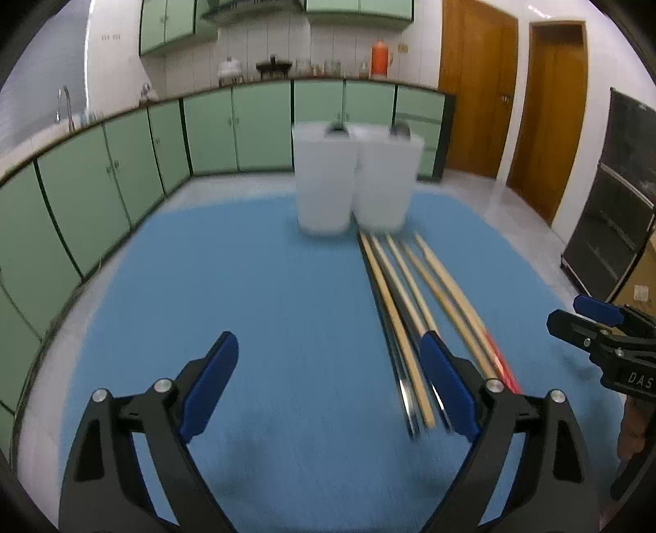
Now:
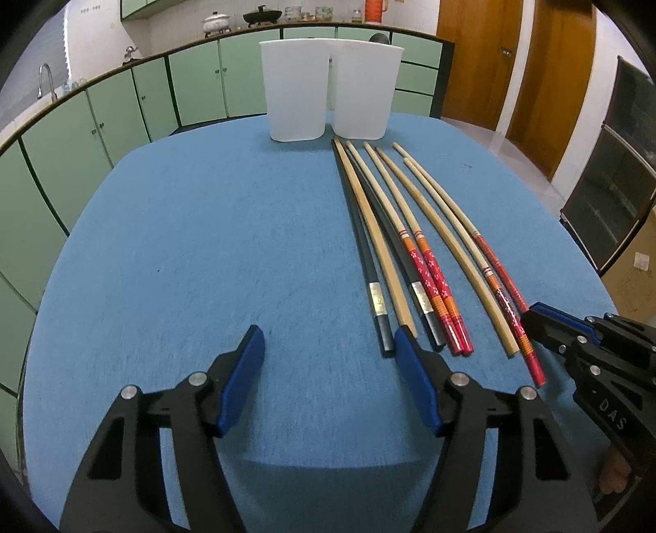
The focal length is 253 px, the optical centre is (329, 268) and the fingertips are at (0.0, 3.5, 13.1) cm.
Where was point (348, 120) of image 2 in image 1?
[371, 211]
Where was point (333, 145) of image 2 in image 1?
[359, 240]
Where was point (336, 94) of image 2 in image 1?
[361, 186]
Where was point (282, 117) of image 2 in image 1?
[311, 209]
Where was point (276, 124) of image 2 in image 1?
[306, 215]
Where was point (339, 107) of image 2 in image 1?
[363, 199]
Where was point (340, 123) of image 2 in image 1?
[364, 214]
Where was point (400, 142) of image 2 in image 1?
[419, 232]
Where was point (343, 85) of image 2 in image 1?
[368, 179]
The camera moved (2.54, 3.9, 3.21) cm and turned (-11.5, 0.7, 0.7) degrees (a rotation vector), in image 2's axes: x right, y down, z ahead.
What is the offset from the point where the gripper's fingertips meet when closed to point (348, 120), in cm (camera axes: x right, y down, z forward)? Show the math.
Same point in image 1: (371, 211)
Lens distortion: too large to triangulate
Estimated depth ≈ 25.0 cm
Right of the camera ≈ 2.2 cm
Down from the camera ≈ -16.7 cm
Offset = (right, down, depth) - fingertips = (2.2, -16.7, 25.0) - (0.0, 3.5, 13.1) = (2.2, -20.2, 11.9) cm
Would the fingertips close on that exact spot? no
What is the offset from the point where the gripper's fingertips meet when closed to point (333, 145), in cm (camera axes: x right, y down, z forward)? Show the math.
Same point in image 1: (359, 240)
Lens distortion: too large to triangulate
Estimated depth ≈ 25.2 cm
Right of the camera ≈ 0.4 cm
Down from the camera ≈ -13.4 cm
Offset = (right, down, depth) - fingertips = (0.4, -13.4, 25.2) - (0.0, 3.5, 13.1) = (0.4, -16.9, 12.1) cm
Would the fingertips close on that exact spot? no
